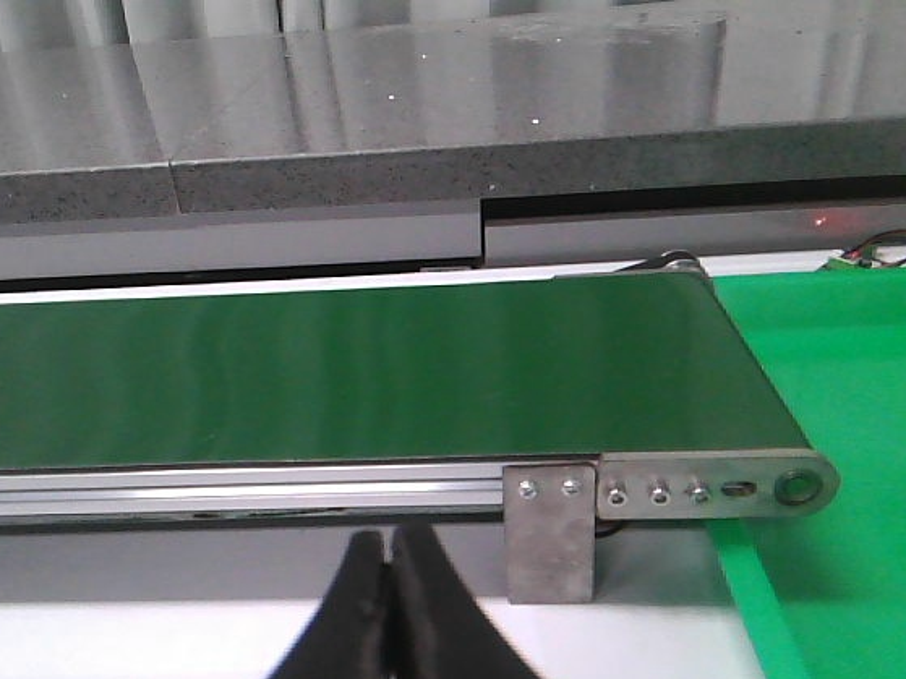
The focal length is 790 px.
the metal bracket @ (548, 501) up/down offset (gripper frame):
7.5 centimetres down
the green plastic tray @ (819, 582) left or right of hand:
Right
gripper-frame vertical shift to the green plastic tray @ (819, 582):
11.1 centimetres down
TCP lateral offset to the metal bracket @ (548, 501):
5.8 centimetres right
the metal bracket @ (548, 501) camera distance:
29.1 centimetres
